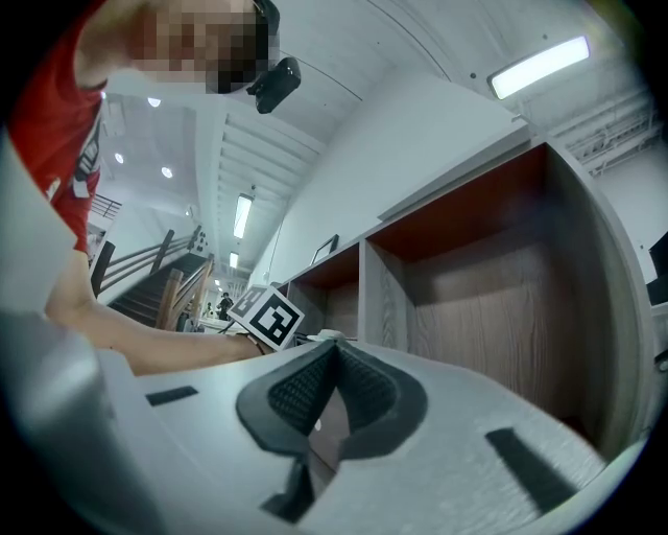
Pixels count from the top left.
**what's the gap in depth from the spot at (423, 155) to the spot at (374, 157)**
The gap is 21.6 cm.

**camera to the spot at (398, 154) distance pls**
That's 42.9 cm.

**Which is farther out, the spot at (238, 252) or the spot at (364, 142)?**
The spot at (238, 252) sits farther back.

**Quick one: depth of the spot at (272, 212)?**
Depth: 257.5 cm.

**How far away does the spot at (398, 278) sit from the point where this was shot?**
About 25.2 cm.

